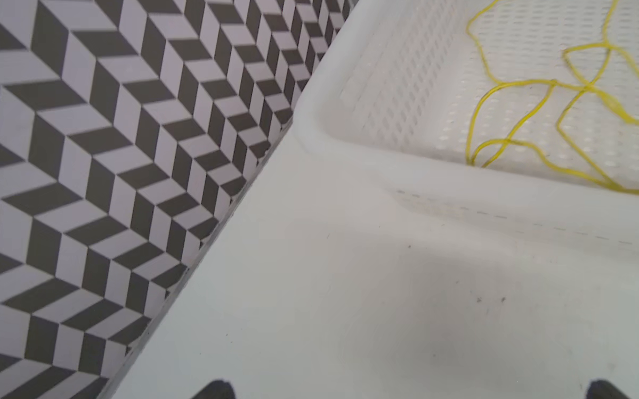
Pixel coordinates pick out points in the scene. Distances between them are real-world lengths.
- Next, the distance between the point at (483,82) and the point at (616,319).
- 214 mm
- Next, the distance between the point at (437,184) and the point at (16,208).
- 271 mm
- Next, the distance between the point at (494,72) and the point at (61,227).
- 370 mm
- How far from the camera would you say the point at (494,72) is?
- 311 mm
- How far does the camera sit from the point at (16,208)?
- 279 mm
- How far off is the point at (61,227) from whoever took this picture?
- 304 mm
